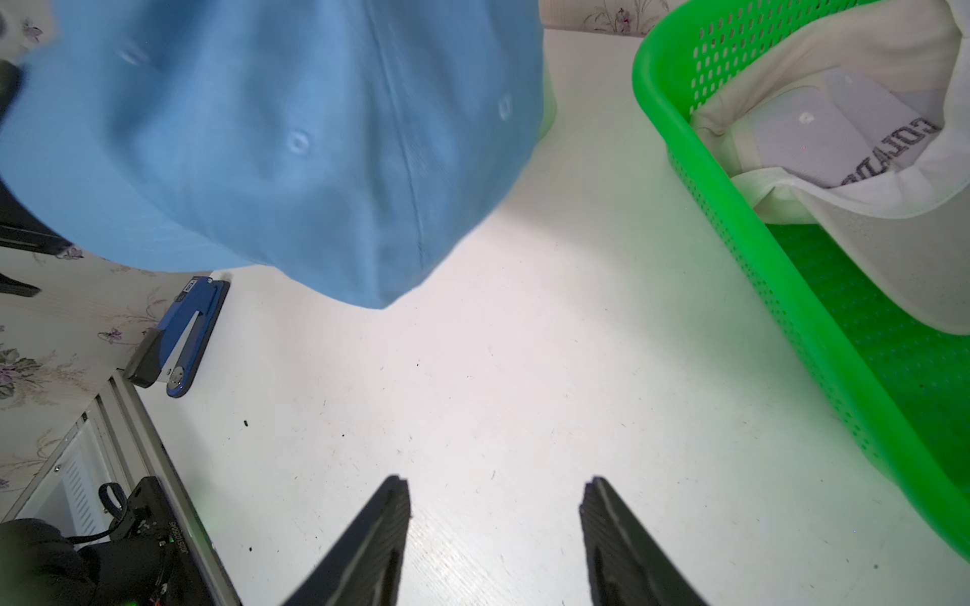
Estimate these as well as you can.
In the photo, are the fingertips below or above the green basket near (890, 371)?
below
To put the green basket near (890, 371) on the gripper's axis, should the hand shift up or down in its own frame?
down
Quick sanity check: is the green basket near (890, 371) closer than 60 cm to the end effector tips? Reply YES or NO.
YES
